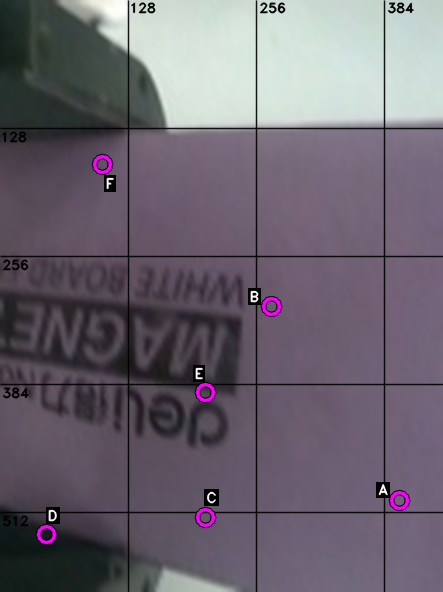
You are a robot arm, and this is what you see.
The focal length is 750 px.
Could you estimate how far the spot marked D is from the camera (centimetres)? 9 cm.
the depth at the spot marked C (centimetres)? 8 cm.
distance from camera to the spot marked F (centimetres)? 9 cm.
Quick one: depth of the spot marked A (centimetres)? 7 cm.
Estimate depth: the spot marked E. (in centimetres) 8 cm.
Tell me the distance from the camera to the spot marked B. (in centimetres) 8 cm.
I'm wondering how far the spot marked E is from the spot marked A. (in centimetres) 2 cm.
